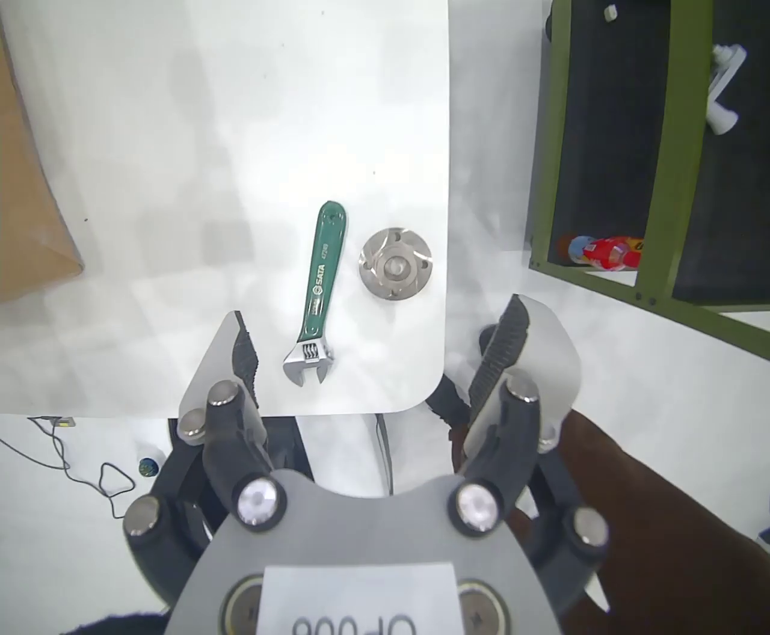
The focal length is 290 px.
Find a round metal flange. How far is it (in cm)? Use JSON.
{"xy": [394, 261], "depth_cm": 21.7}
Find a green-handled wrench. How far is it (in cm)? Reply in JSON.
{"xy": [311, 351], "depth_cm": 24.7}
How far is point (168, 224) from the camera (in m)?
0.226
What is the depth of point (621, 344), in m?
0.852
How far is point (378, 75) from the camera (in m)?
0.190
